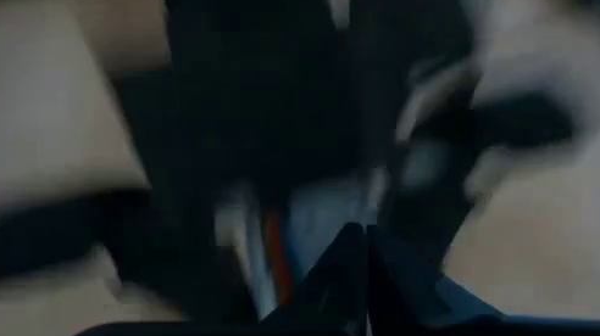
Estimate how far the surface at (466, 228) lies from the surface at (398, 248) in the physical scene.
Close to 0.127 m.
Estimate how far the surface at (28, 23) lies from the surface at (232, 294) in the physical scene.
Close to 0.334 m.
Estimate how far the surface at (50, 313) lies from the surface at (557, 60) in the physical scene.
Close to 0.335 m.
Depth reading at the surface at (232, 294)?
Roughly 0.124 m from the viewpoint.
